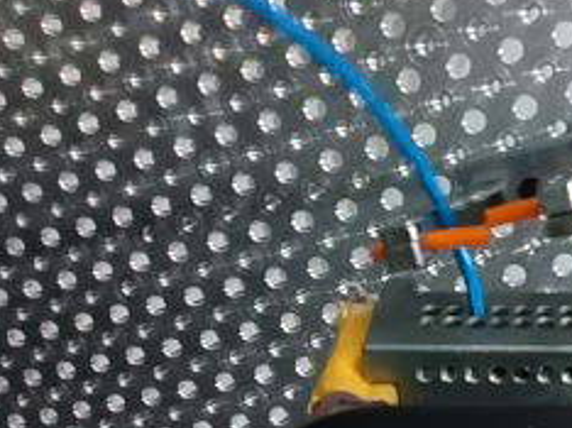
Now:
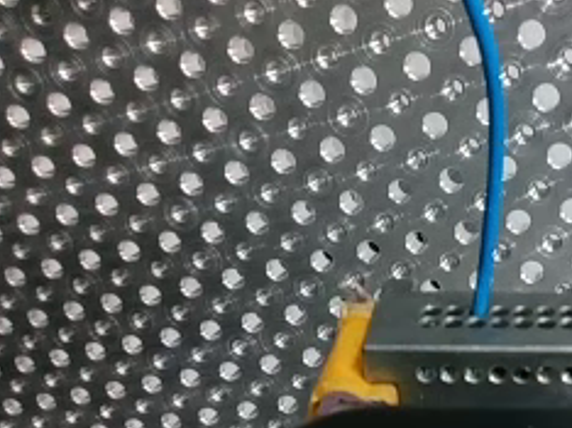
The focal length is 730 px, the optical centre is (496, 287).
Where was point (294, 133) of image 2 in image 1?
hidden
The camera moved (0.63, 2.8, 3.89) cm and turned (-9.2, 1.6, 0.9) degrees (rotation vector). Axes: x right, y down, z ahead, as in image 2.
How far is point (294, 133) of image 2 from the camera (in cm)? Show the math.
Match in image 1: hidden, so can't triangulate
Estimated depth: about 26.9 cm
